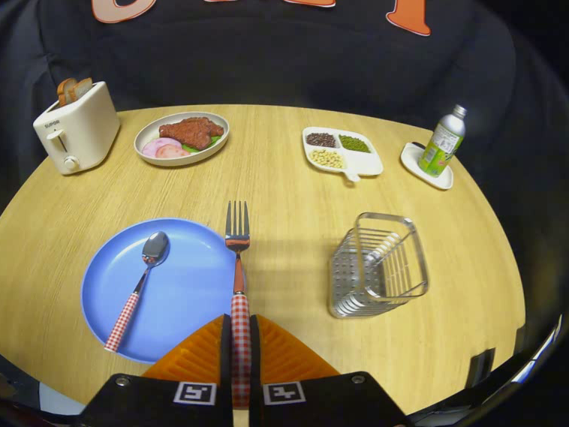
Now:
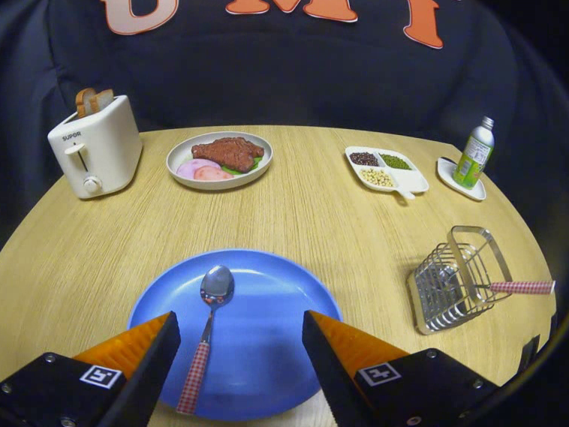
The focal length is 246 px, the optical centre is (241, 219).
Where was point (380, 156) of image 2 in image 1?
[339, 137]
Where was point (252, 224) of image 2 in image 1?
[197, 197]
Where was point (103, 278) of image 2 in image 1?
[74, 242]
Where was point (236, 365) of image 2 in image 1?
[161, 317]
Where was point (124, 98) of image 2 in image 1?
[102, 85]
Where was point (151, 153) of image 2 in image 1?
[126, 131]
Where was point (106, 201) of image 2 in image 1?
[84, 176]
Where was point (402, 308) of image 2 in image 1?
[318, 287]
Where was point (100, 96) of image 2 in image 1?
[79, 86]
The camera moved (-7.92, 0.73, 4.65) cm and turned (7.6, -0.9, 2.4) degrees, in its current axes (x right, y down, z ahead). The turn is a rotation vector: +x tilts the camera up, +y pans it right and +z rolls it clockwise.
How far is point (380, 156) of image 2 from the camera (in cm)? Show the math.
In image 1: (339, 137)
Lens distortion: too large to triangulate
Estimated depth ~ 42.9 cm
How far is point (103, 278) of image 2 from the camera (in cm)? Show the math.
In image 1: (74, 242)
Lens distortion: too large to triangulate
Estimated depth ~ 27.2 cm
